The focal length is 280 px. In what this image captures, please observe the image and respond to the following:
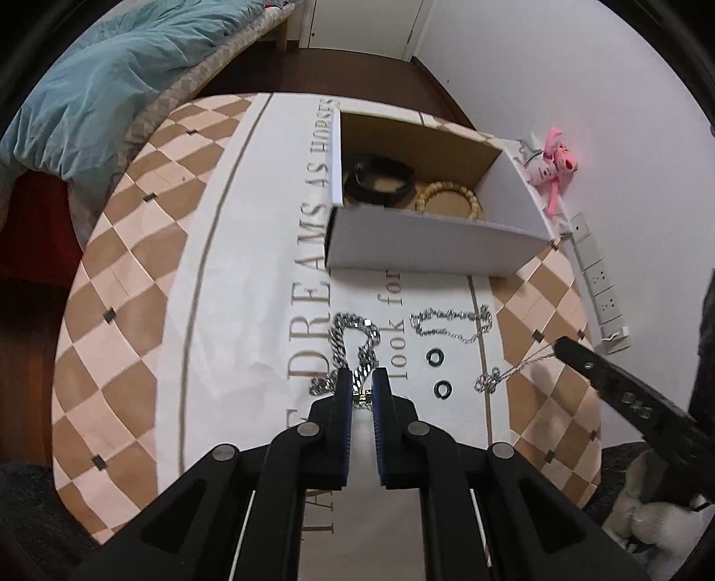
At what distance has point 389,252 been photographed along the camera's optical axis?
0.192m

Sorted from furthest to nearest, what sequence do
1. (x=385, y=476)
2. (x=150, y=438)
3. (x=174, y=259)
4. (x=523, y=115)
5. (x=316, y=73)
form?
(x=316, y=73) → (x=523, y=115) → (x=174, y=259) → (x=150, y=438) → (x=385, y=476)

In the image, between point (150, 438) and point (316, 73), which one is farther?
point (316, 73)

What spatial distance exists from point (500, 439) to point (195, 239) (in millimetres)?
298

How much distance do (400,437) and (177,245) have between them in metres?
0.215

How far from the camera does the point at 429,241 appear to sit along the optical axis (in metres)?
0.180

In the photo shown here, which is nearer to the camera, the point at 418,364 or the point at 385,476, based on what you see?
the point at 385,476

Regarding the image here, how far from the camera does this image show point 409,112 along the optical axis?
0.338m

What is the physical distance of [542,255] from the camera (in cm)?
27.5

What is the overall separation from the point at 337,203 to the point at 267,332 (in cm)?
9.7

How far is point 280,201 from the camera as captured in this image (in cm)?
22.3

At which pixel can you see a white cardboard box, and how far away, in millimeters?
(429, 250), 191 millimeters

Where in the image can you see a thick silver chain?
(353,344)

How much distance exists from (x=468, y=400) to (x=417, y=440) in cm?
13.7

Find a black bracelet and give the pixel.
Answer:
(380, 177)

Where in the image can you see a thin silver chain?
(514, 369)

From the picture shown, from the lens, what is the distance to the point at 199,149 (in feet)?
0.761

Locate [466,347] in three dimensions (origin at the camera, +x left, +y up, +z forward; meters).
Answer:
(-0.085, -0.035, 0.206)

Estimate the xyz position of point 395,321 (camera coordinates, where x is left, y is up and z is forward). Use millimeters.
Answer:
(-26, -13, 202)

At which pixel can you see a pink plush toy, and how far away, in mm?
(554, 163), 621 mm

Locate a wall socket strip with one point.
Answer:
[599, 277]

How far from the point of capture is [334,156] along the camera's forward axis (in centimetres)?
16.0

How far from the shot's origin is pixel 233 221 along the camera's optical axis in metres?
0.206
